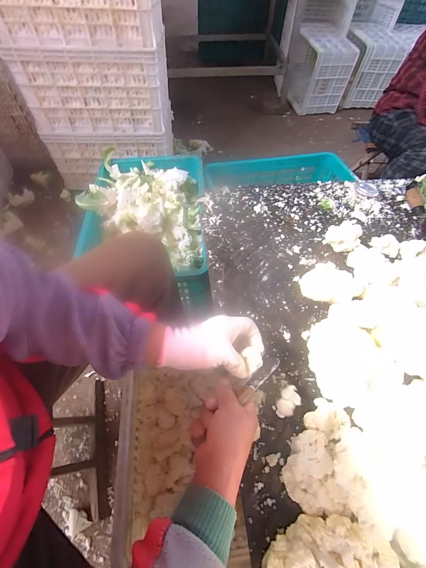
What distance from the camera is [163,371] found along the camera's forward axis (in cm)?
61.6

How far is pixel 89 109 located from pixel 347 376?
1209 millimetres

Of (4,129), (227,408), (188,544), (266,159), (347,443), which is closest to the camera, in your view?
(188,544)

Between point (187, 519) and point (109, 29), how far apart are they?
121.1cm

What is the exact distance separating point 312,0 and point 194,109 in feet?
3.413

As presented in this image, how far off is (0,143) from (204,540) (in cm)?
168.1

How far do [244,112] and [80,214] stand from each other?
1.394 metres

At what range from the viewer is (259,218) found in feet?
2.124

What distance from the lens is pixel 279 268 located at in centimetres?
55.3

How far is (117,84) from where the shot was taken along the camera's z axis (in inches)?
36.54

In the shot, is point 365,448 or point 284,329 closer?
point 365,448

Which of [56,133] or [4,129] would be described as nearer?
[56,133]

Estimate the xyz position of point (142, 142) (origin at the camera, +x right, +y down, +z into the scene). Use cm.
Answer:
(-29.6, -60.0, 109.2)

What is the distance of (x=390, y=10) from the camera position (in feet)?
5.892

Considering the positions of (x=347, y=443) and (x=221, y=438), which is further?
(x=347, y=443)

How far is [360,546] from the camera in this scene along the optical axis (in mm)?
277

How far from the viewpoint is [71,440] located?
67.5 cm

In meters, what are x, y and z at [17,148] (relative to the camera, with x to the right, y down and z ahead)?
(-0.969, -0.671, 1.281)

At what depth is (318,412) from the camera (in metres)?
0.378

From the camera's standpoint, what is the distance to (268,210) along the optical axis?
2.175 ft

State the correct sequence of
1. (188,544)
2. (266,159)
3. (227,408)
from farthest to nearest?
(266,159) > (227,408) > (188,544)

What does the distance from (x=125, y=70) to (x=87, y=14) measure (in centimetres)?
15.7

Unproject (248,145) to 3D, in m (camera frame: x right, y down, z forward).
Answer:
(0.231, -0.902, 1.681)
